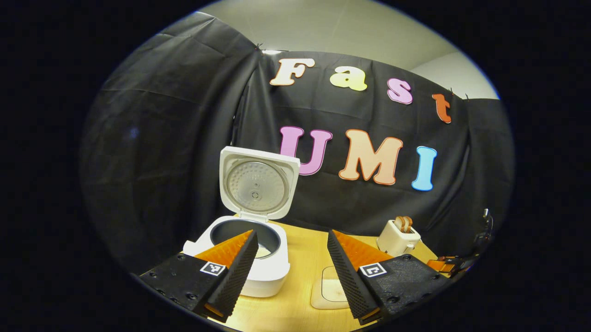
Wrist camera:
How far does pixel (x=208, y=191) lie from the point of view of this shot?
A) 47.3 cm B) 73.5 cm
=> B
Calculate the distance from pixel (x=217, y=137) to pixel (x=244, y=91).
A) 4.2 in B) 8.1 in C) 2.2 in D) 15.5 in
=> D
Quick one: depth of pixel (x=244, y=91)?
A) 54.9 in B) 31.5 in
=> B
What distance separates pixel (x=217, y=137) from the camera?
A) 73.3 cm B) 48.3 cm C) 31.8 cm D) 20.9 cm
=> A
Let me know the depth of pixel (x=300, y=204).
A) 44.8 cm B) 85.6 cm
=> B
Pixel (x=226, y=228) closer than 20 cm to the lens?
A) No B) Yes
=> A
